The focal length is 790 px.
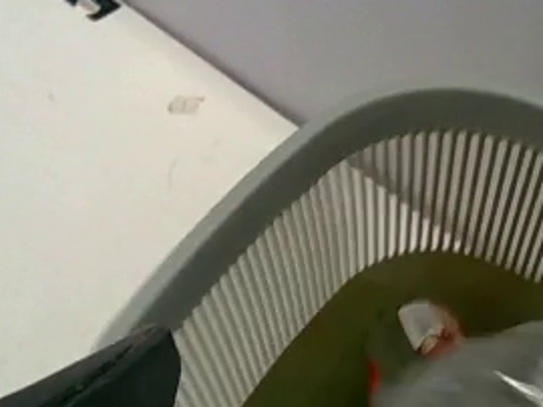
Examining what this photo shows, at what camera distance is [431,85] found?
0.317 metres

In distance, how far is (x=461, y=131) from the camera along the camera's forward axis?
324mm

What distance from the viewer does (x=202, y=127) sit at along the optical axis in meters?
0.741

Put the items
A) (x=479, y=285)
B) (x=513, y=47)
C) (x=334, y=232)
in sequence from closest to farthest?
(x=334, y=232) → (x=479, y=285) → (x=513, y=47)

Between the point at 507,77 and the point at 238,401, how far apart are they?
0.277m

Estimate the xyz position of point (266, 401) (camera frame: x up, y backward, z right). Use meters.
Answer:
(-0.093, -0.373, -0.002)

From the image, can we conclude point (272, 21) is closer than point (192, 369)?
No

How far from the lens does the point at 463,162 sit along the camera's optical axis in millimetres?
334

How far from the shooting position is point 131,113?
759 millimetres

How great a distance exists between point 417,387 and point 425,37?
0.879 ft

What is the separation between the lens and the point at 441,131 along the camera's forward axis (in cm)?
32.6

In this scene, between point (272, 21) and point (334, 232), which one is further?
point (272, 21)

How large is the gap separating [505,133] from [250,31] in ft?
1.383

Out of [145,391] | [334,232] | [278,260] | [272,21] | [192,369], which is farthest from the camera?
[272,21]

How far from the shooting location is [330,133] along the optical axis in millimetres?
314

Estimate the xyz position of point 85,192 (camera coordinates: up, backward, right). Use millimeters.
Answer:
(8, -706, -153)

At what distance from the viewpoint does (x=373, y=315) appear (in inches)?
16.15

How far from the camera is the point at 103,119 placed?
2.486 ft

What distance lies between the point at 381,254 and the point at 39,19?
0.589 m

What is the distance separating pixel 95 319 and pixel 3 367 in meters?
0.071

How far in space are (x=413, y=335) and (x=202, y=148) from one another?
15.06 inches

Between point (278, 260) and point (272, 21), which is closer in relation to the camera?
point (278, 260)

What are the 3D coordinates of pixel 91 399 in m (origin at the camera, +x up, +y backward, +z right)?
(-0.028, -0.117, -0.025)
